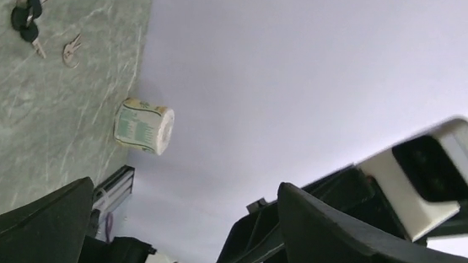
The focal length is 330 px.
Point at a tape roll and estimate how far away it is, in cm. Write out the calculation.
Pixel: (144, 126)
Opposite edges: (137, 148), (148, 104)
Apparent size = √((148 - 137)² + (148 - 104)²) = 45 px
Actual size ≈ 9.0 cm
Depth = focal length · actual size / apparent size = 330 · 9.0 / 45 = 66.0 cm
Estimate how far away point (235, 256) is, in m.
0.216
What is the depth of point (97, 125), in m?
0.581
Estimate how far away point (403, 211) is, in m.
0.207
